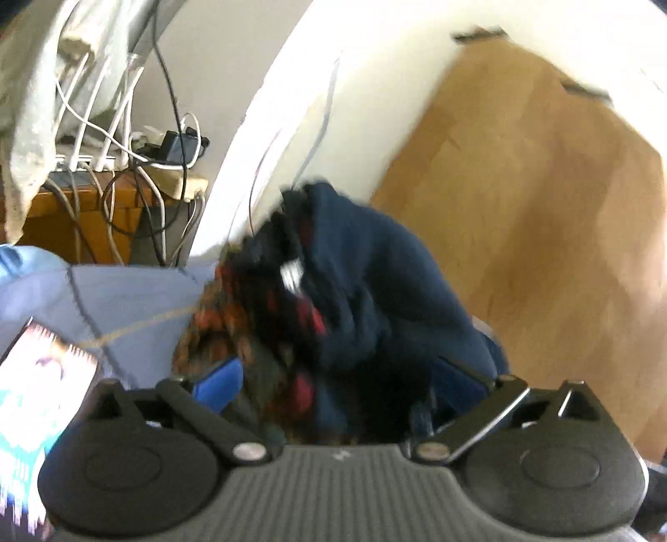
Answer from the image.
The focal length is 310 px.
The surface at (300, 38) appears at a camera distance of 0.43 m.
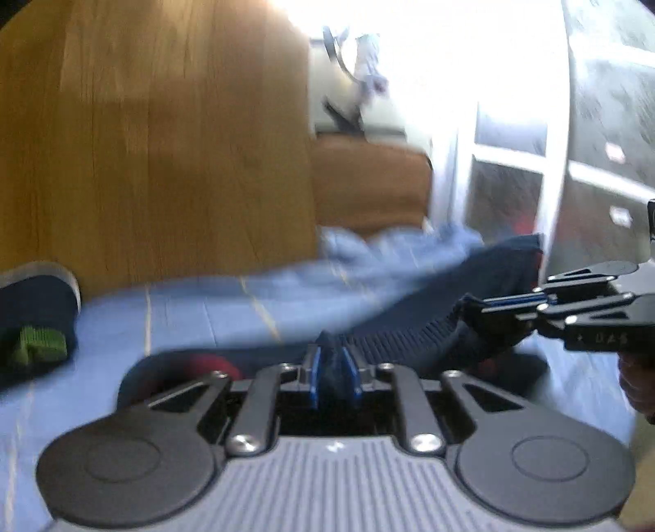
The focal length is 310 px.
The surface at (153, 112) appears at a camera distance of 0.34 m.
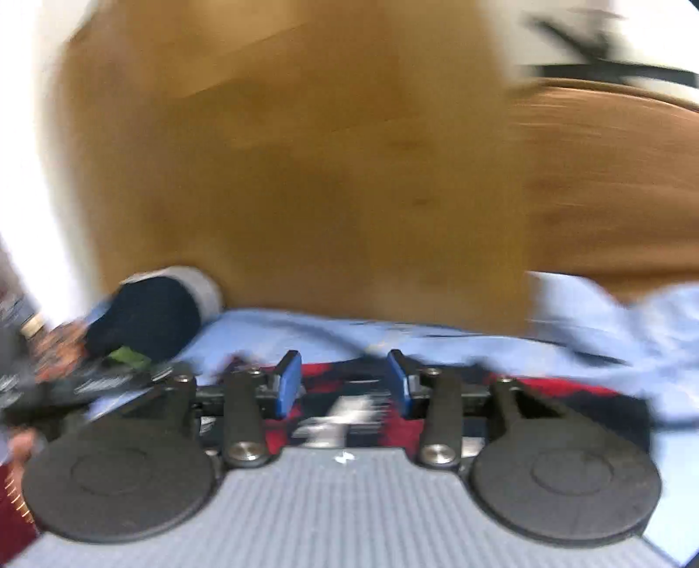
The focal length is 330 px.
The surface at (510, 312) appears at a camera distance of 0.29 m.
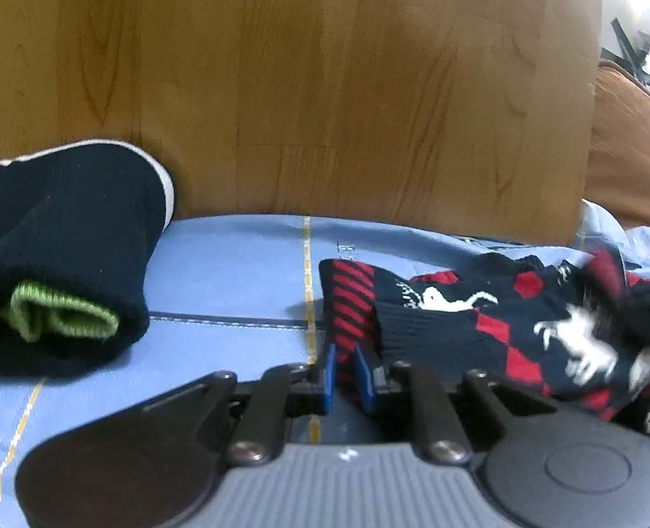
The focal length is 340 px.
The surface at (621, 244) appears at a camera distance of 0.29 m.
